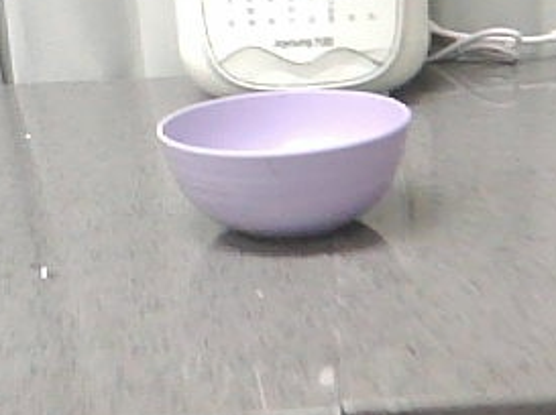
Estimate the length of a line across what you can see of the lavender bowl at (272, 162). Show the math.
Real size: about 11.7 cm
Endpoints: (168, 162), (398, 162)
Size in the image = 398 - 168 = 230 px
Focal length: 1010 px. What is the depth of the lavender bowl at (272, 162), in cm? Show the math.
Distance = focal length * real size / size in the image = 1010 * 11.7 / 230 = 51.4 cm
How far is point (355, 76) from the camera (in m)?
0.776
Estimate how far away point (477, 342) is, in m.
0.418
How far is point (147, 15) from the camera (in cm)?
94.5
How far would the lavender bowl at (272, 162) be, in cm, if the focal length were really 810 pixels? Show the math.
Distance = focal length * real size / size in the image = 810 * 11.7 / 230 = 41.2 cm
